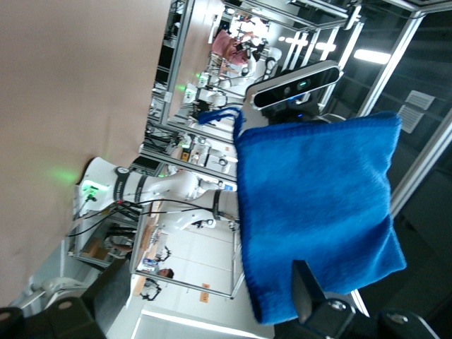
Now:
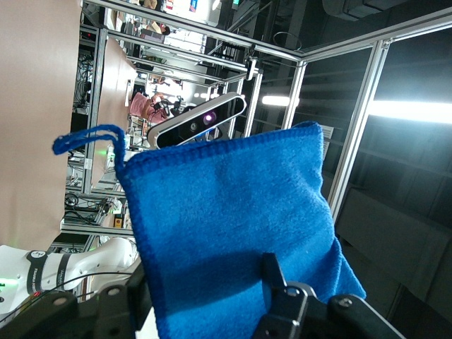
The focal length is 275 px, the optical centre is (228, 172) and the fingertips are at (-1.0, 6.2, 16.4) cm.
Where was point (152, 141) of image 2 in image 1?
[249, 98]
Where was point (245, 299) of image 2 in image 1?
[304, 245]
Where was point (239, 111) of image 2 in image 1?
[332, 80]
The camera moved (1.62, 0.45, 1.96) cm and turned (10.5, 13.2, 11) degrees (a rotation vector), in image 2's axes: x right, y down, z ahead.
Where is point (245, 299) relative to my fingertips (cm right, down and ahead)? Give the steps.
Same point in image 1: (304, 245)
Lens distortion: too large to triangulate
Depth: about 15.5 cm
Right of the camera = (x - centre x) * depth / focal length = (245 - 228) * 15.5 / 275 = 1.0 cm
Down from the camera = (y - centre y) * depth / focal length = (299 - 172) * 15.5 / 275 = 7.2 cm
Offset = (right, down, depth) - fingertips = (1.0, 7.2, 15.5) - (-1.0, 6.2, 16.4) = (2.0, 1.0, -0.9) cm
Between the fingers? yes
